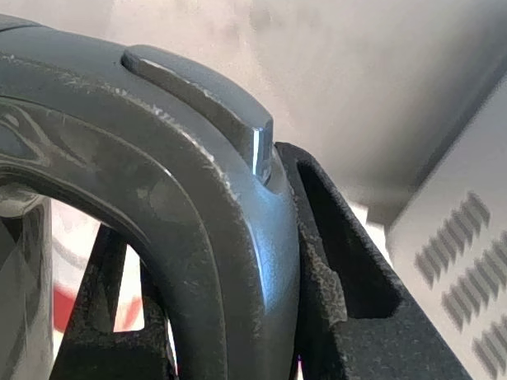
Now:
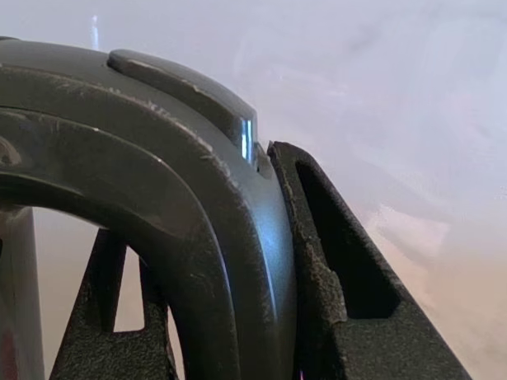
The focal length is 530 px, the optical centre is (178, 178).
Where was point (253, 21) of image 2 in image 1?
out of view
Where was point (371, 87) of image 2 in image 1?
out of view
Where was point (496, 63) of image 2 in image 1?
out of view
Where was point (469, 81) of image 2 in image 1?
out of view
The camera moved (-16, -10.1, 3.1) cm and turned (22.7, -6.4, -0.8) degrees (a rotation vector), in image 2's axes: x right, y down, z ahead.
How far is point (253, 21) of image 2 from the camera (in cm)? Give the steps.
Same point in image 1: out of view, so can't triangulate
Depth by eye ≈ 28.2 cm
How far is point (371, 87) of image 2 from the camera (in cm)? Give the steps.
Same point in image 1: out of view, so can't triangulate
Depth by eye ≈ 29.5 cm
